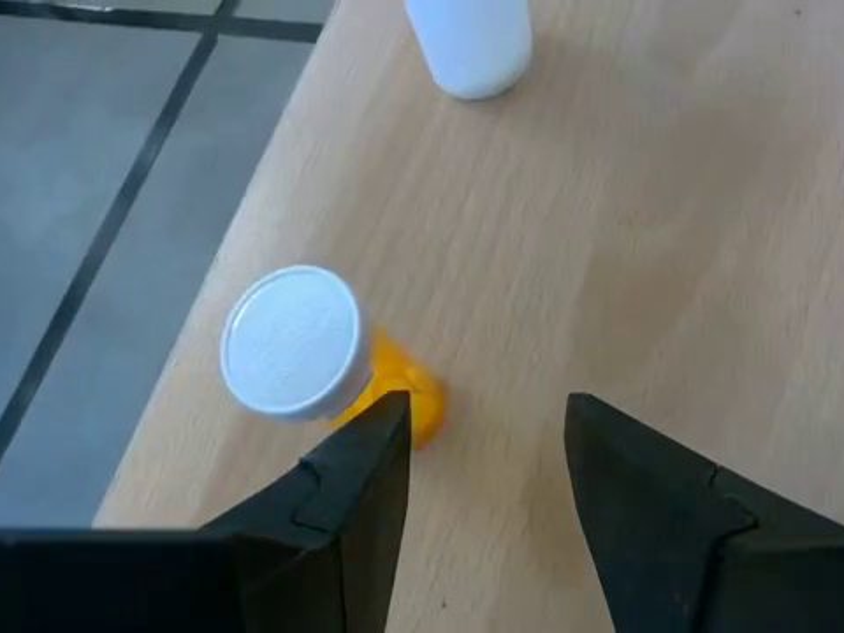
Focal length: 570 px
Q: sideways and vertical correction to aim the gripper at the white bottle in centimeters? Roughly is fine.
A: left: 0 centimeters, up: 7 centimeters
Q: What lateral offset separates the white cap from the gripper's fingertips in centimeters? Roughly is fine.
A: left: 3 centimeters
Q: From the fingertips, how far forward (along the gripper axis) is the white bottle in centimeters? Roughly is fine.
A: 8 centimeters
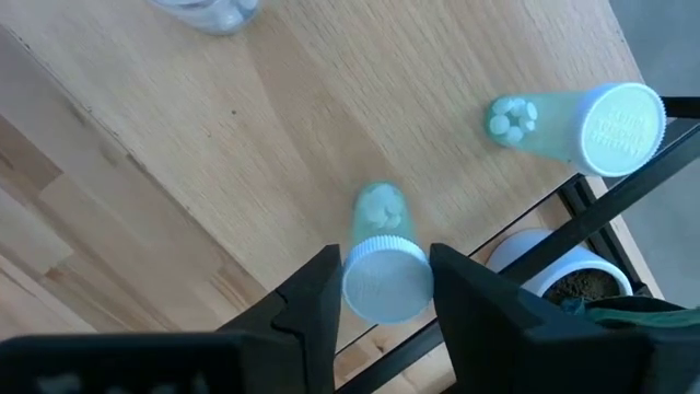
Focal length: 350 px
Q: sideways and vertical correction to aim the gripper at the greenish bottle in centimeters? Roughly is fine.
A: left: 0 centimeters, up: 1 centimeter
